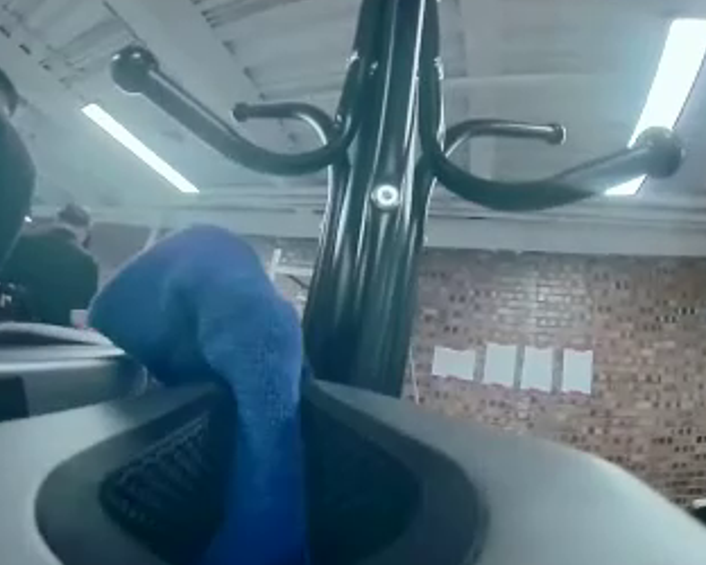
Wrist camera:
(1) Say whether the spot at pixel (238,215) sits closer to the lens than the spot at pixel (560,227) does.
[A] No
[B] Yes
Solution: A
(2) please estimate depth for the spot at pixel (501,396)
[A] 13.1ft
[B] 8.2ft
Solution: B
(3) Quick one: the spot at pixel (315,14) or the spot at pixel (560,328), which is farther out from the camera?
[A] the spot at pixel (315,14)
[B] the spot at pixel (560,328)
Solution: B
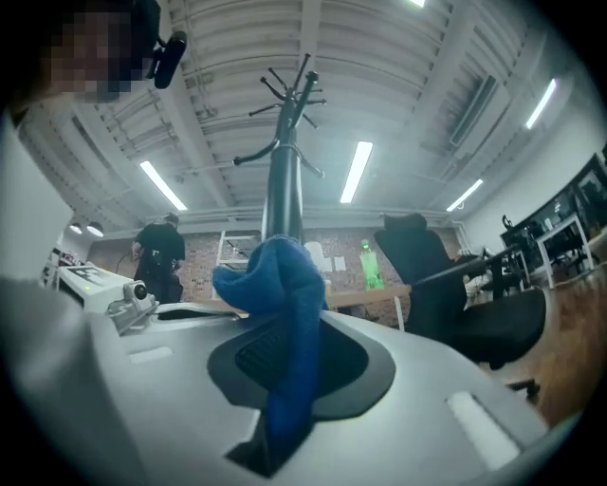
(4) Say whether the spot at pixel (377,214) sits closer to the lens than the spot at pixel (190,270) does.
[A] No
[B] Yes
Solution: A
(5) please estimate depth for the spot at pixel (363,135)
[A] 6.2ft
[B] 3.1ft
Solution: A
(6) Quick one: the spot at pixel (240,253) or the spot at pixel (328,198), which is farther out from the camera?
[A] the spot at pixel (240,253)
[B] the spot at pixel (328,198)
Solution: B
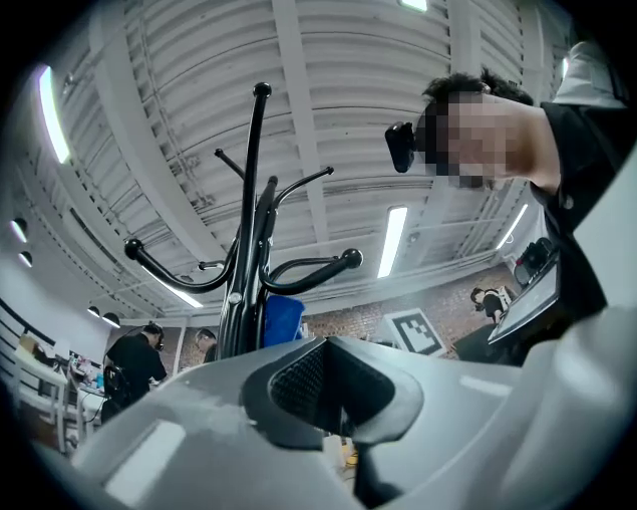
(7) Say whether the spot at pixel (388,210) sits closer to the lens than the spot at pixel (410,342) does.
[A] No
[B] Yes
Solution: A
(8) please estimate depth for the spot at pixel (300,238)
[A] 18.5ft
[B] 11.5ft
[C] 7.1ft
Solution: C
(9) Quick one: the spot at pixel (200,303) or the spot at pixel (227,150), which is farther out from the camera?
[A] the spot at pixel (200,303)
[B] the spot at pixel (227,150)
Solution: A
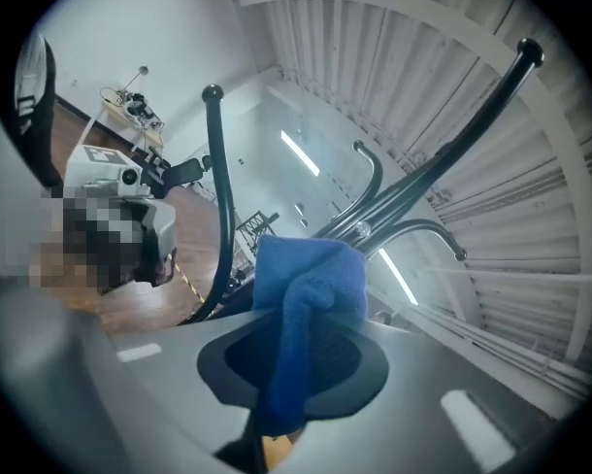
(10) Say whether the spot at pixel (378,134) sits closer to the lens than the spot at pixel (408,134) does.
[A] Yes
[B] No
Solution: B
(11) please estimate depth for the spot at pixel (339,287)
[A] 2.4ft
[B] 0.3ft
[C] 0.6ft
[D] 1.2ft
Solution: B
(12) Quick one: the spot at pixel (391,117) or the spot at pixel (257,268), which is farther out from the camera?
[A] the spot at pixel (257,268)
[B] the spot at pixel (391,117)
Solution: B
